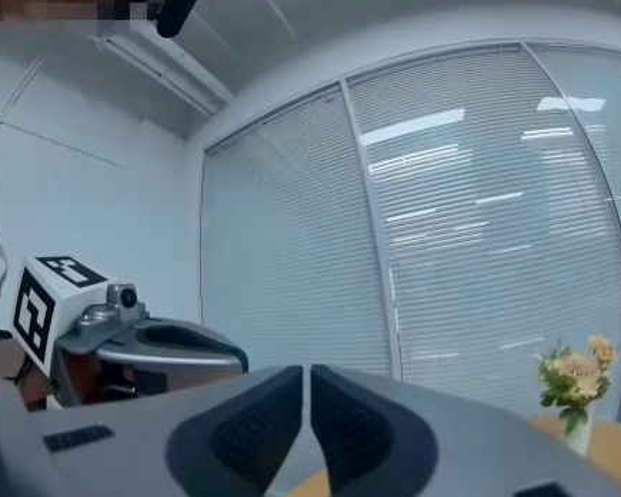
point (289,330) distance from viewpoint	914 millimeters
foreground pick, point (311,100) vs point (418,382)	point (418,382)
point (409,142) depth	847 millimeters
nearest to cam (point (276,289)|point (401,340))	point (401,340)
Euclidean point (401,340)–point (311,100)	1263 millimeters
